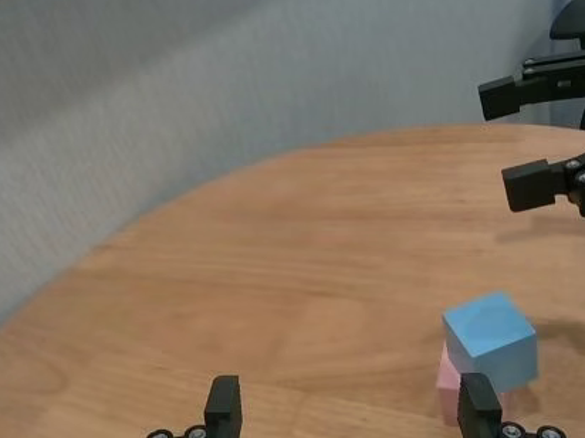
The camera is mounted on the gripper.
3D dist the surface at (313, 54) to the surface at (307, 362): 45 cm
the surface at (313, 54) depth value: 68 cm
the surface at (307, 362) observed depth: 33 cm
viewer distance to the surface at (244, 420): 30 cm
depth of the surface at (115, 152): 51 cm
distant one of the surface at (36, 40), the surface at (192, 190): the surface at (192, 190)
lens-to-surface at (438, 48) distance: 89 cm
